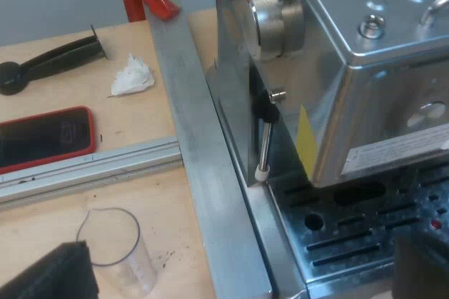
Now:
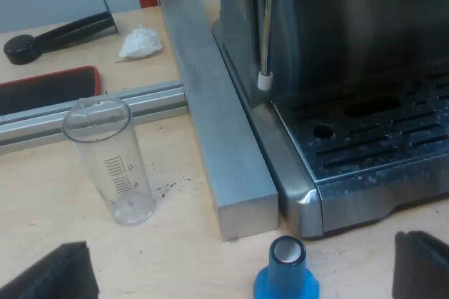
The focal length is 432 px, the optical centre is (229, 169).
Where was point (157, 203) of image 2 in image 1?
[159, 274]
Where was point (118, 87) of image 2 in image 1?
[112, 130]
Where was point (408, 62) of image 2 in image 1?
hidden
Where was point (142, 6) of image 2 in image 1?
[130, 20]
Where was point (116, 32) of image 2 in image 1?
[105, 56]
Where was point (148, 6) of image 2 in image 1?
[136, 20]
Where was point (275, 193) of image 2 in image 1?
[269, 290]
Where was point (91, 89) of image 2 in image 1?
[87, 137]
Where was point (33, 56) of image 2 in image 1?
[21, 86]
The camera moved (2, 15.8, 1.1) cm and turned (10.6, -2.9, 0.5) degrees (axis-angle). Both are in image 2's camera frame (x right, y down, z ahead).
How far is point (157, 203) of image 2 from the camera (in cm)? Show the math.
In image 1: (159, 274)
Lens distortion: small
Corrected for the turn = (159, 274) rotated by (-10.6, 2.9, -0.5) degrees = (179, 363)
Disparity in y = 363 - 203 = 160 px
Pixels from centre = 363 - 169 = 194 px
Depth = (focal length * move down - pixels from centre * move ahead) / disparity = (432 * 15.8 - 194 * 1.1) / 160 = (6825.6 - 213.4) / 160 = 6612.2 / 160 = 41.3 cm
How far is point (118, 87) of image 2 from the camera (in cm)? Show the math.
In image 1: (112, 130)
Lens distortion: small
Corrected for the turn = (112, 130) rotated by (-10.6, 2.9, -0.5) degrees = (135, 211)
Disparity in y = 211 - 87 = 124 px
Pixels from centre = 211 - 169 = 42 px
Depth = (focal length * move down - pixels from centre * move ahead) / disparity = (432 * 15.8 - 42 * 1.1) / 124 = (6825.6 - 46.2) / 124 = 6779.4 / 124 = 54.7 cm
